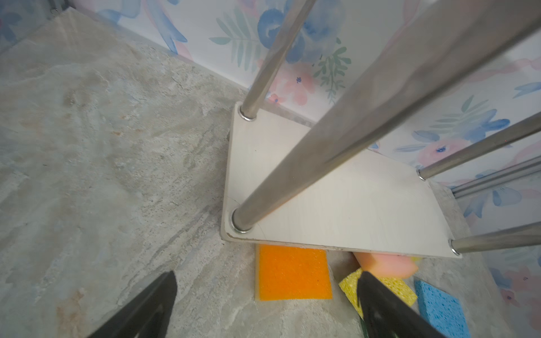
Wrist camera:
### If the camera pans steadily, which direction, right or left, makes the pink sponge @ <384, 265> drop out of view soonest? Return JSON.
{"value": "left"}

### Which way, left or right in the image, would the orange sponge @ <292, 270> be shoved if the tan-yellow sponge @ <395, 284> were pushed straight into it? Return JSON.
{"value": "left"}

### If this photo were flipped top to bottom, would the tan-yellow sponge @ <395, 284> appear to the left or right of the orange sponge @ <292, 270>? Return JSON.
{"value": "right"}

